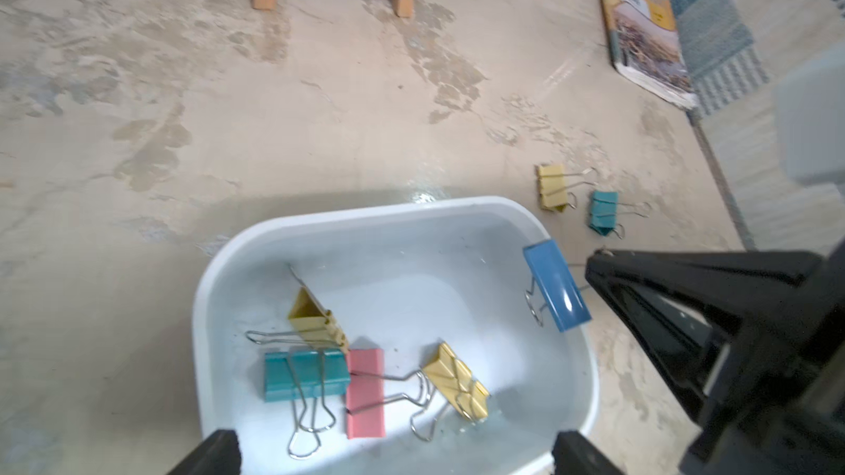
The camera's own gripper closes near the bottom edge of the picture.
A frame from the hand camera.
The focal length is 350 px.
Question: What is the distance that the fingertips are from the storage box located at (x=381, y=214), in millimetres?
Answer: 137 millimeters

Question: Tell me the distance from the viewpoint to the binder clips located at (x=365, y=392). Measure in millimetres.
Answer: 230 millimeters

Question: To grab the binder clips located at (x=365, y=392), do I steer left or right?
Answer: left

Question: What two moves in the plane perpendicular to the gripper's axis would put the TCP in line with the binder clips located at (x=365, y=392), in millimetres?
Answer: left by 22 millimeters, down by 95 millimeters

